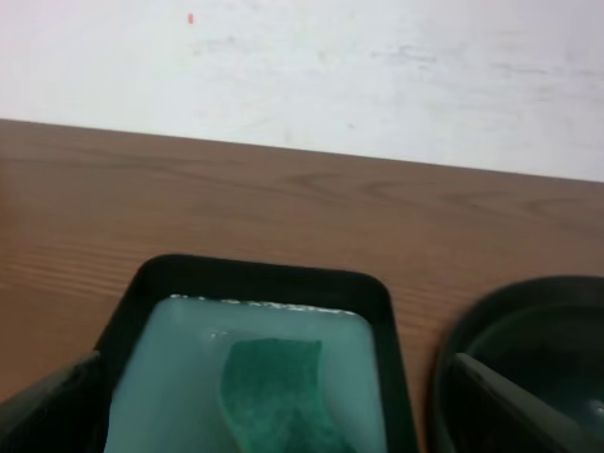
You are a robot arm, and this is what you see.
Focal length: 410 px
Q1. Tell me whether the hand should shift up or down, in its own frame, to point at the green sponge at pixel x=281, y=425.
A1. Down.

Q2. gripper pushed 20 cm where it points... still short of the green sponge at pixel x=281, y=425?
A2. No.

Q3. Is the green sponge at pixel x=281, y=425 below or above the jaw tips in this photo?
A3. Below.

